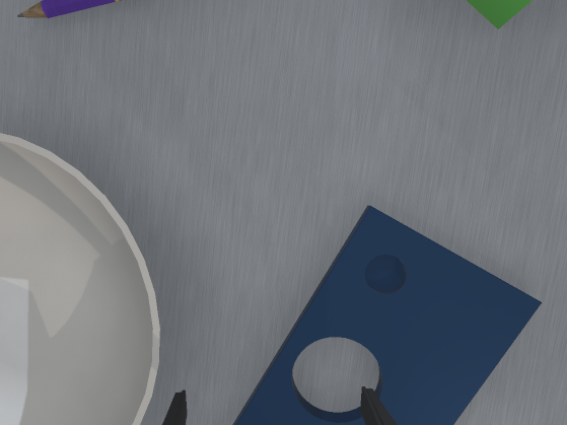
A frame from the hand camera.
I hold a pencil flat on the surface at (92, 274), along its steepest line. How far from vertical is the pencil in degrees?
Approx. 89°.

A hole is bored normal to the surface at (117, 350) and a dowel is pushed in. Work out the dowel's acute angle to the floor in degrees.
Approx. 59°.

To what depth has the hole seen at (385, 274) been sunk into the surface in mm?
Approx. 4 mm.

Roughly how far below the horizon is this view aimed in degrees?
Approx. 86°.

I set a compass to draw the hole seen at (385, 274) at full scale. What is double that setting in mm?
Approx. 17 mm.

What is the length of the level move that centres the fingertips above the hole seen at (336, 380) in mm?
Approx. 27 mm.

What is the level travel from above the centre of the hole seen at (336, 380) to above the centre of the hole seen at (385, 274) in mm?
Approx. 53 mm.

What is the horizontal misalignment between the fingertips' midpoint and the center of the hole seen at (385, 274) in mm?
Approx. 63 mm.

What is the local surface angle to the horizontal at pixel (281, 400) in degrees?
Approx. 0°.

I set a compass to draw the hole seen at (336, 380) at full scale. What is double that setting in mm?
Approx. 40 mm.

